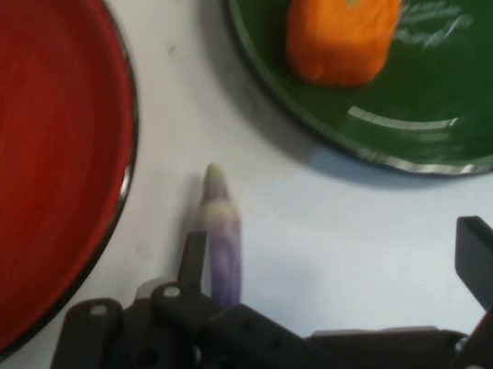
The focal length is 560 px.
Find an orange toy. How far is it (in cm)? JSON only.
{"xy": [344, 11], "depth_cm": 27.2}
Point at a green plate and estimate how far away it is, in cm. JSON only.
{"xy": [441, 111], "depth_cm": 31.1}
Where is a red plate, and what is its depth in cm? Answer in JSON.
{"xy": [35, 119], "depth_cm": 29.2}
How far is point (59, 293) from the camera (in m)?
0.24
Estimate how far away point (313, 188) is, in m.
0.30
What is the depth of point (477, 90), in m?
0.32
